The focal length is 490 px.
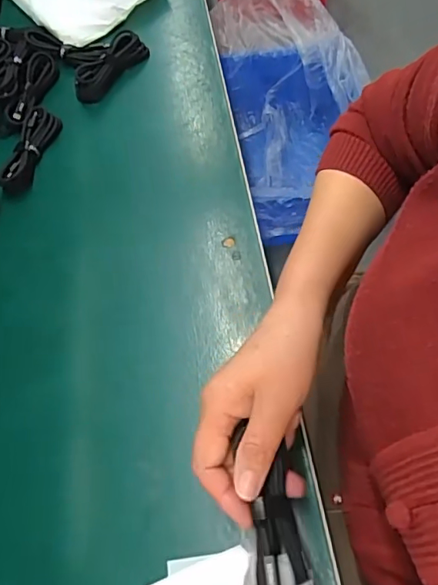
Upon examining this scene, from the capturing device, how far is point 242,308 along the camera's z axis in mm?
422

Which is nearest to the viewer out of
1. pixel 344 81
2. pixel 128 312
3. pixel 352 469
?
pixel 352 469

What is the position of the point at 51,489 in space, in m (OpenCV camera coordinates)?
(-0.124, 0.142, 0.379)

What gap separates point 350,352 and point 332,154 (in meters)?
0.20

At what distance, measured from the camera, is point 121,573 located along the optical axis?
0.35 metres

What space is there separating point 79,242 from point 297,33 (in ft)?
3.95

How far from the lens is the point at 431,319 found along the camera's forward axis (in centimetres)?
23.0

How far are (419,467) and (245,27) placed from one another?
1.49 metres

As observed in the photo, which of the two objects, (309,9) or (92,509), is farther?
(309,9)

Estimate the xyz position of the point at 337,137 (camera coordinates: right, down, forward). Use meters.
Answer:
(0.102, -0.133, 0.407)

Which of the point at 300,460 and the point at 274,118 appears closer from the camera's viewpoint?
the point at 300,460

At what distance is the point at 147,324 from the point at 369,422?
0.705 feet

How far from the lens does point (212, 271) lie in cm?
44.2

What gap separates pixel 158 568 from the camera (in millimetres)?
349

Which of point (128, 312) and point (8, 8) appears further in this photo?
point (8, 8)

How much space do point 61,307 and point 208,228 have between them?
15.2 cm

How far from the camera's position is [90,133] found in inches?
21.19

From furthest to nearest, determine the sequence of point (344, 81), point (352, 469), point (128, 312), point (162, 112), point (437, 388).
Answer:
point (344, 81) → point (162, 112) → point (128, 312) → point (352, 469) → point (437, 388)

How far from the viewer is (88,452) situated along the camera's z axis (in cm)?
38.5

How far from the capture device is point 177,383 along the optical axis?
0.40 m

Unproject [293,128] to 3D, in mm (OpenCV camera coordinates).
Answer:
(237, -522, 1499)

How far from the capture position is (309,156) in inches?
56.98

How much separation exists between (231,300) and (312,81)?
1.21 metres
